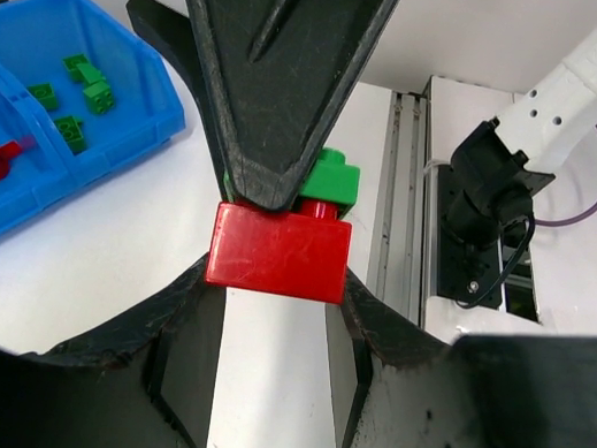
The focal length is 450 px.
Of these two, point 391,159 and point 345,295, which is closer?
point 345,295

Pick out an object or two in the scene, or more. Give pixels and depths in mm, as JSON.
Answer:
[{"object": "red brick", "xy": [275, 252], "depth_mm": 105}]

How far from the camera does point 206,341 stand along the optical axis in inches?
4.38

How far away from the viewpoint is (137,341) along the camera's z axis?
7.8cm

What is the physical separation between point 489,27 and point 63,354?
715 millimetres

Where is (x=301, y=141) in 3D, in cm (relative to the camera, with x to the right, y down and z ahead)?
(0.1, -1.9, 10.2)

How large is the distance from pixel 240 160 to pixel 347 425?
0.190 ft

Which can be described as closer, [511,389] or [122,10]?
[511,389]

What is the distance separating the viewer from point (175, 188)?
54.6 centimetres

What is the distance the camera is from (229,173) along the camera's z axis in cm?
10.1

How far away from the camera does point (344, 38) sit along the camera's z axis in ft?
0.347

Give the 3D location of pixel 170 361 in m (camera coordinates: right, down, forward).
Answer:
(-0.022, 0.024, 0.079)

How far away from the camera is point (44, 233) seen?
1.608 feet

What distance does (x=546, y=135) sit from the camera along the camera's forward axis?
1.287 feet

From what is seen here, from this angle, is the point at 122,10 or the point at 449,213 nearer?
the point at 449,213

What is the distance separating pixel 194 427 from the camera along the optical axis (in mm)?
100

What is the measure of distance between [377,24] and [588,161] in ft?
2.239

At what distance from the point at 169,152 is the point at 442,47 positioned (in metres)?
0.434
